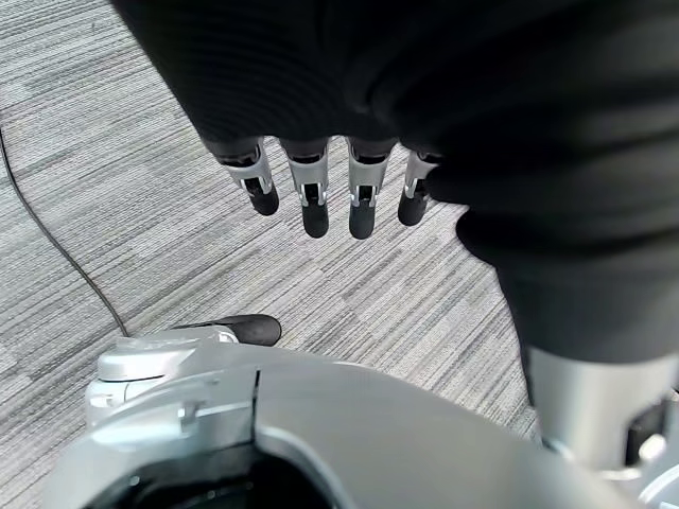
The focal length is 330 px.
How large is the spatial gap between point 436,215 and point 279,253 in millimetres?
347

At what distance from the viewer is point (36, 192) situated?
462 millimetres

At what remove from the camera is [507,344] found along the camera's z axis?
70.8 cm

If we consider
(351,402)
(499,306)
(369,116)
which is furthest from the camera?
(499,306)

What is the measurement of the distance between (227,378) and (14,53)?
0.685 meters

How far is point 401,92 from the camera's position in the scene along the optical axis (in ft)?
0.180

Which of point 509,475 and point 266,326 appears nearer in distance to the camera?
point 509,475

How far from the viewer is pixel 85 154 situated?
49.4 cm

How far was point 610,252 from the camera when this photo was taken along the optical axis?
5.0cm

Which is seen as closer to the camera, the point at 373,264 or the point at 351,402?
the point at 351,402

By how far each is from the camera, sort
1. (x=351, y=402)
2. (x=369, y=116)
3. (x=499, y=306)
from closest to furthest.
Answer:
1. (x=369, y=116)
2. (x=351, y=402)
3. (x=499, y=306)

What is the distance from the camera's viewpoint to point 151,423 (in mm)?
111

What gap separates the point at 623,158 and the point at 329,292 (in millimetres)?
552

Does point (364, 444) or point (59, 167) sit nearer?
point (364, 444)

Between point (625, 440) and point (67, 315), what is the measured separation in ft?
1.899

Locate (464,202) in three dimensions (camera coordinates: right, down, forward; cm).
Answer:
(2.2, -1.4, 6.2)

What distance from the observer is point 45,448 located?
0.417m

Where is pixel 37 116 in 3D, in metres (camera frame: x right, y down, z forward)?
(-0.452, -0.232, 0.480)

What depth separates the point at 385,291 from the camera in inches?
24.73

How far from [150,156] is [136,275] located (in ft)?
0.631

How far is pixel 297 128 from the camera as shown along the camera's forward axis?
87 mm

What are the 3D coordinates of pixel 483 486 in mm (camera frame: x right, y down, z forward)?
(32, 50, 78)

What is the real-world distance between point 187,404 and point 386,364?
0.515 metres
